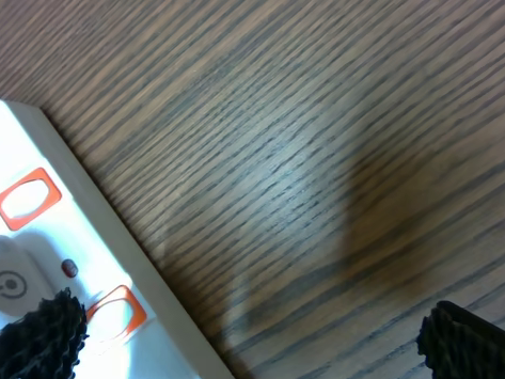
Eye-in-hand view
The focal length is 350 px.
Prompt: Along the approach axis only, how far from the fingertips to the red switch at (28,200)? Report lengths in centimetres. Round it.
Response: 4 centimetres

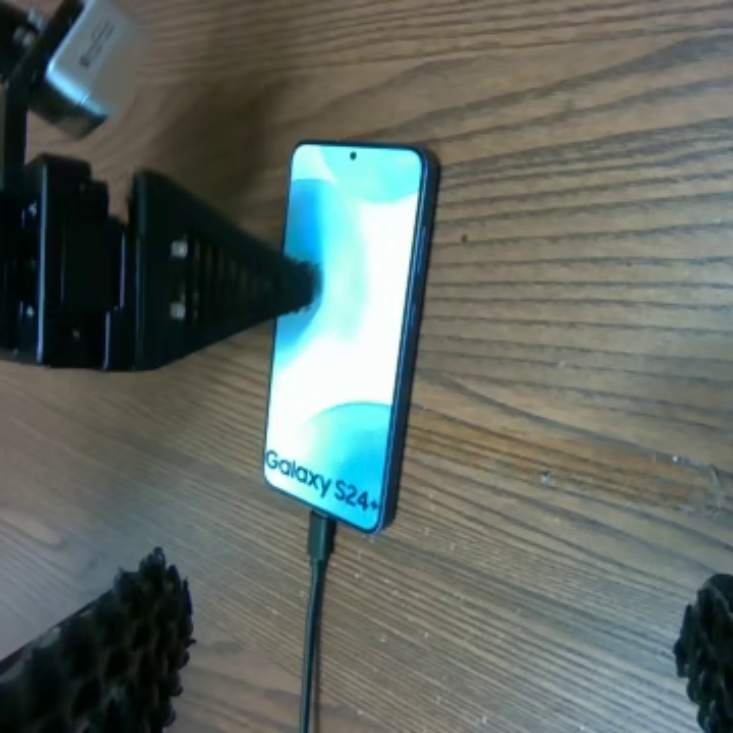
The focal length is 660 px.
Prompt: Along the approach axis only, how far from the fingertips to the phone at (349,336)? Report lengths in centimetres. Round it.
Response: 18 centimetres

